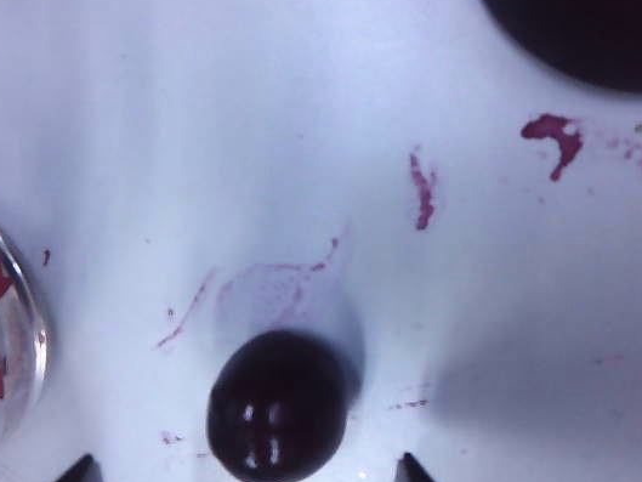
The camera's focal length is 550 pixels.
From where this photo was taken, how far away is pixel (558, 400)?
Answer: That's 10.9cm.
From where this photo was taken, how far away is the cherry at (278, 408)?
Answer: That's 10.3cm.
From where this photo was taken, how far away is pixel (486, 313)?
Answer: That's 10.9cm.
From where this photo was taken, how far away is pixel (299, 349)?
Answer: That's 11.1cm.
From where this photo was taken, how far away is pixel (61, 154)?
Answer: That's 12.9cm.
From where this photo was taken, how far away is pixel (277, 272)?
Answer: That's 11.9cm.
